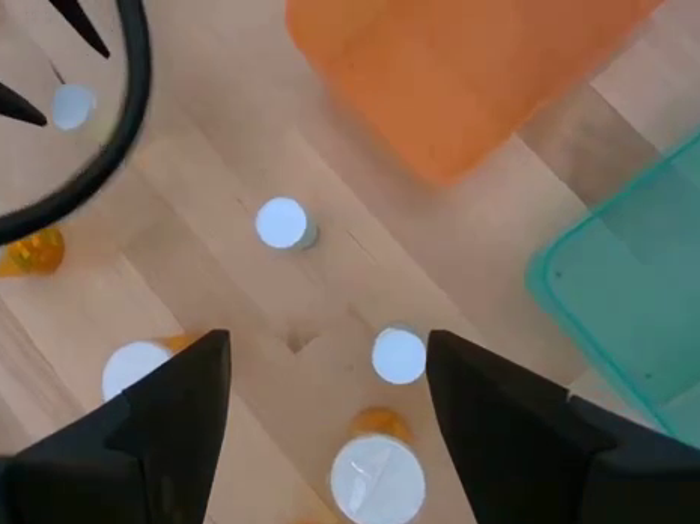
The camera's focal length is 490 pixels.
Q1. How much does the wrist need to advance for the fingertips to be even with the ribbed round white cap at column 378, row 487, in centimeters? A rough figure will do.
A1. about 9 centimeters

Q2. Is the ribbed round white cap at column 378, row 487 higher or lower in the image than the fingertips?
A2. lower

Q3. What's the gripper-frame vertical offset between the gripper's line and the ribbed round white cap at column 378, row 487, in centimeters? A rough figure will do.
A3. 13 centimeters down

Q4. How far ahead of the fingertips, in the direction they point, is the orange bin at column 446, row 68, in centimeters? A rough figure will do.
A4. about 23 centimeters

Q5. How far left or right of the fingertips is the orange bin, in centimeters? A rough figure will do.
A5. 8 centimeters right

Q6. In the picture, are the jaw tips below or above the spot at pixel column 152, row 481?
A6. above

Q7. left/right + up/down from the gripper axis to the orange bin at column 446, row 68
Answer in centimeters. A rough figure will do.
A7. 8 centimeters right, 7 centimeters up

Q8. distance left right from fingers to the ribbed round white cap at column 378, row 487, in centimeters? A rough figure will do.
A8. 3 centimeters right

